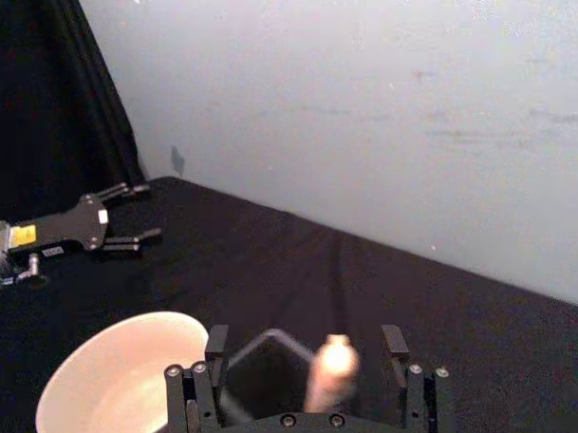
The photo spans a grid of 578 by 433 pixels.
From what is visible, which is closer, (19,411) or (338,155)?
(19,411)

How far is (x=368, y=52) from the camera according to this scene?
409 millimetres

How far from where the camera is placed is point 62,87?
0.910 m

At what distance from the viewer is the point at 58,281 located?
0.560m

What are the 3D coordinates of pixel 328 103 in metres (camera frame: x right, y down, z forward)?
(0.051, -0.144, 0.479)

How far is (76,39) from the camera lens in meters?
0.869

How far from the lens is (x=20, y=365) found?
0.407 m

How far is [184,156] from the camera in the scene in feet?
2.722

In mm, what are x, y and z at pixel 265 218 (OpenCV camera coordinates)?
(-40, 4, 627)

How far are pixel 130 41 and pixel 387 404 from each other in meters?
0.812

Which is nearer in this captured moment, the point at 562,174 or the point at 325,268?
the point at 562,174

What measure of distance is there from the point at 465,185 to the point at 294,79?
0.844ft

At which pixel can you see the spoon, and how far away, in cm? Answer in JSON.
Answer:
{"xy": [330, 367], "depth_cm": 15.0}

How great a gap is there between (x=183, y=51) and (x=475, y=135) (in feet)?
1.690

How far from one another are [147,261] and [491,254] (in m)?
0.470

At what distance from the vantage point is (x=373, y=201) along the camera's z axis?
1.632 feet

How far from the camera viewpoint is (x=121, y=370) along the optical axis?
0.338m

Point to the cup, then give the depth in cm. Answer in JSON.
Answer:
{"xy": [110, 384], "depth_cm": 33.0}

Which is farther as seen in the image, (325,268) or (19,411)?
(325,268)
